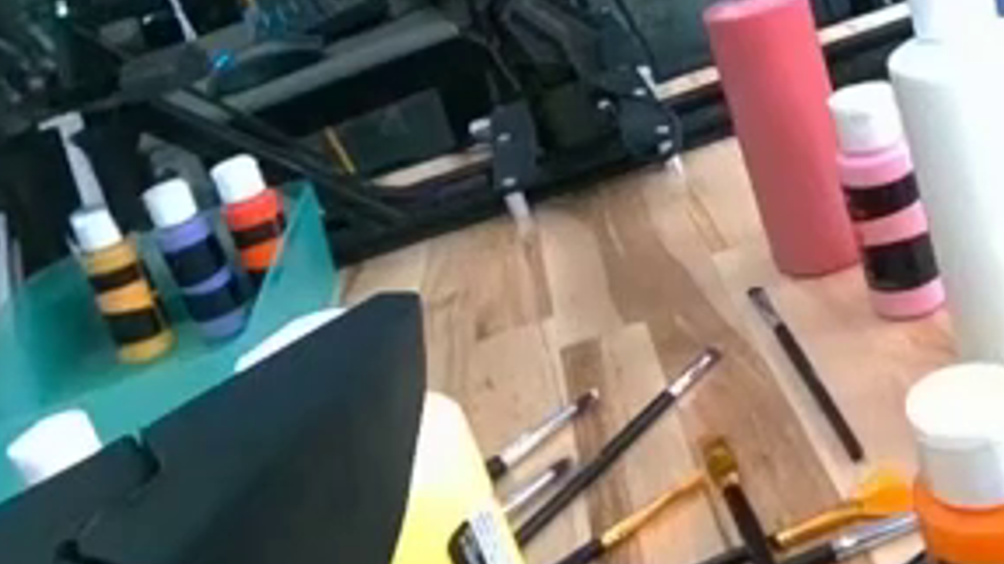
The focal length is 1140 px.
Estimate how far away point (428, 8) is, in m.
1.214
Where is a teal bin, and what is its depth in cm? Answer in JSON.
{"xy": [33, 373], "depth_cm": 67.5}
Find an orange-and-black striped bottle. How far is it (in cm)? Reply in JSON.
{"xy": [988, 488], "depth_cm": 24.7}
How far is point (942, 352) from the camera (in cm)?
45.8
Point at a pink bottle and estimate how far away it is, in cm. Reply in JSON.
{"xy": [760, 33], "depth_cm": 51.2}
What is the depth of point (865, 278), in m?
0.537
